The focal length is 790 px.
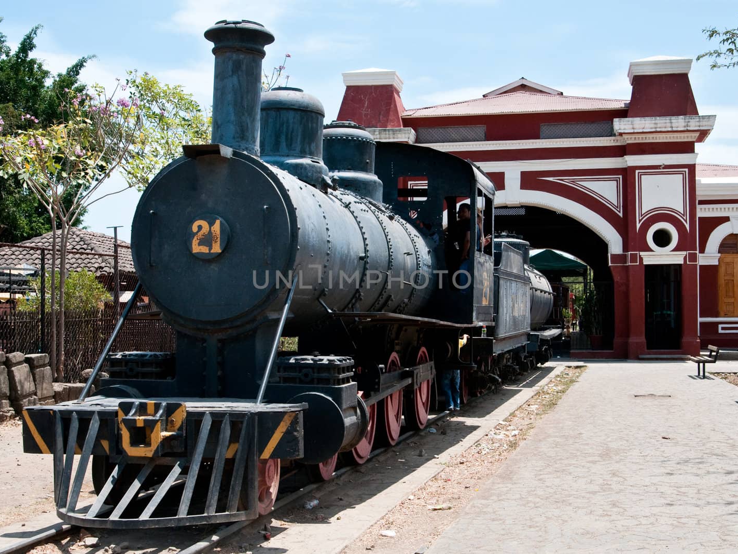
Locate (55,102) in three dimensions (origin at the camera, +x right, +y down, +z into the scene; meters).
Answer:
(-11.59, -6.44, 29.03)

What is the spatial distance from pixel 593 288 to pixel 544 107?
6.21 meters

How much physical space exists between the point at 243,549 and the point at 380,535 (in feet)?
3.16

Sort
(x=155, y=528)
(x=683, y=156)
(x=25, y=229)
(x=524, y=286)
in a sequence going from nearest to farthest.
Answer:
(x=155, y=528) < (x=524, y=286) < (x=683, y=156) < (x=25, y=229)

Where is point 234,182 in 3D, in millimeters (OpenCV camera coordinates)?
(-1016, -711, 5920)

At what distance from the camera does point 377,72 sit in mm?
23078

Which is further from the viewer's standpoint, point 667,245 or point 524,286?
point 667,245

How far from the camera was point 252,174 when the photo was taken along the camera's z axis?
231 inches

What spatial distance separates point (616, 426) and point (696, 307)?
43.3 ft

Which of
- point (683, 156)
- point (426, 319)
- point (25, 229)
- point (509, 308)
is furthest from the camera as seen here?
point (25, 229)

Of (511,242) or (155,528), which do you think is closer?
(155,528)

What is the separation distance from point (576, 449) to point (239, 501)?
4.41 m

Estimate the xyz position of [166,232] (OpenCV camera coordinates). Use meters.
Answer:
(-1.57, -0.35, 6.09)

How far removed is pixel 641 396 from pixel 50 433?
1072 cm

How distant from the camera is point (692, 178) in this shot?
71.3ft

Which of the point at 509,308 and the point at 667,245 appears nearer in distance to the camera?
the point at 509,308

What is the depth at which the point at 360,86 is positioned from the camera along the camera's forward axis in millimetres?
23391

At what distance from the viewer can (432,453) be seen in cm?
845

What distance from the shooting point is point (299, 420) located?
5.16 metres

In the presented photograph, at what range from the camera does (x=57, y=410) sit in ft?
17.2

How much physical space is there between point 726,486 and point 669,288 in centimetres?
1719

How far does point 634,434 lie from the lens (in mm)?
9393

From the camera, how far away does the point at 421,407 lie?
955cm
